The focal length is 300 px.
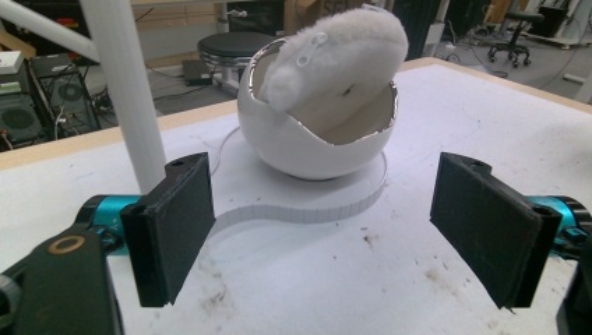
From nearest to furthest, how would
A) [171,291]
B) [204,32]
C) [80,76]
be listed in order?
[171,291] → [80,76] → [204,32]

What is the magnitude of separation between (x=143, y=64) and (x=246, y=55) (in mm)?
936

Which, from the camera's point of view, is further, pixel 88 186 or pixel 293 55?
pixel 88 186

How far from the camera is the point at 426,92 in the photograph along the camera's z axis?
0.50 metres

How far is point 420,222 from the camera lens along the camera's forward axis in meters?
0.26

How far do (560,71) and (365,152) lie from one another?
3668 millimetres

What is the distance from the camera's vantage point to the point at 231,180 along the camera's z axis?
0.27m

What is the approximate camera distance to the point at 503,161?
1.130 ft

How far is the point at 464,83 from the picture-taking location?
0.55 m

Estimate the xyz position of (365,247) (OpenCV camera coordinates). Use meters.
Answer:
(0.052, 0.061, 0.231)

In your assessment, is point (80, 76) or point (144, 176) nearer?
point (144, 176)

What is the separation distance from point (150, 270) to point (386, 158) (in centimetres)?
27.3

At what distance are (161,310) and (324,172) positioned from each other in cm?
14.5

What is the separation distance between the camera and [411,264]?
221 millimetres

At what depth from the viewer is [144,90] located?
0.16m

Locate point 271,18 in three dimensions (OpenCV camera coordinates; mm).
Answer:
(-218, -1315, 2667)

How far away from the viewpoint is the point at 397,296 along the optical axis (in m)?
0.20
